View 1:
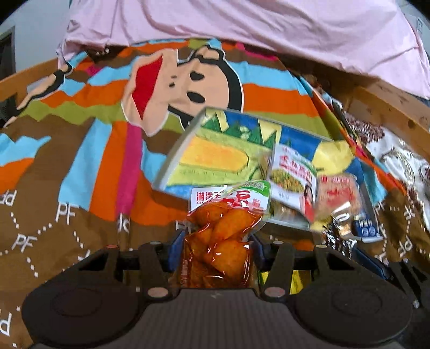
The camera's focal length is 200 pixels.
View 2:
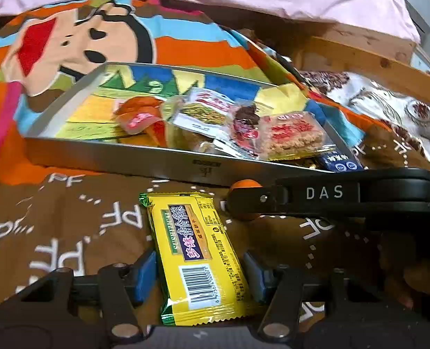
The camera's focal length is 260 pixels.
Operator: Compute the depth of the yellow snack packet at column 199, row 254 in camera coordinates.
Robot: 0.131 meters
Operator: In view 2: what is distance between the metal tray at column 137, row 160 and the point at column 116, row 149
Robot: 0.020 meters
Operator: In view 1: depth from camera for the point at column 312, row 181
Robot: 0.301 meters
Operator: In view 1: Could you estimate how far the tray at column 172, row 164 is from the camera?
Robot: 0.307 meters
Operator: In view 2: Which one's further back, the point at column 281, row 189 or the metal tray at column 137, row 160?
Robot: the metal tray at column 137, row 160
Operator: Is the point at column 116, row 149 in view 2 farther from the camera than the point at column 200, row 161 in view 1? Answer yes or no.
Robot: no
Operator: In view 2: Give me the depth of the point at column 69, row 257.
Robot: 0.113 meters
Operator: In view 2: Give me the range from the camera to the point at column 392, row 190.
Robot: 0.087 meters
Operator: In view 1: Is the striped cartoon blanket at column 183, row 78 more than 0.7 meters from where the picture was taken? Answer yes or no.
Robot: no
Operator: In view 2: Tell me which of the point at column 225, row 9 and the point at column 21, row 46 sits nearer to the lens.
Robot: the point at column 21, row 46
